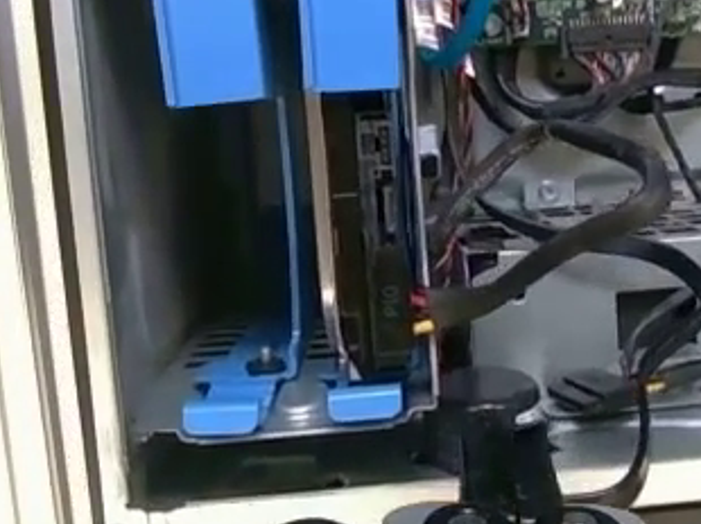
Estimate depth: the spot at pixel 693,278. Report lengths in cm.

25.2

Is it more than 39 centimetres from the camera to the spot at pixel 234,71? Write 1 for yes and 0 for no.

0

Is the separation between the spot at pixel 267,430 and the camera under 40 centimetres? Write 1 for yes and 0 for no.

1

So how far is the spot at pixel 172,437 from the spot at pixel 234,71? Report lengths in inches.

3.2

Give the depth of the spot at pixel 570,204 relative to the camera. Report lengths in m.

0.336

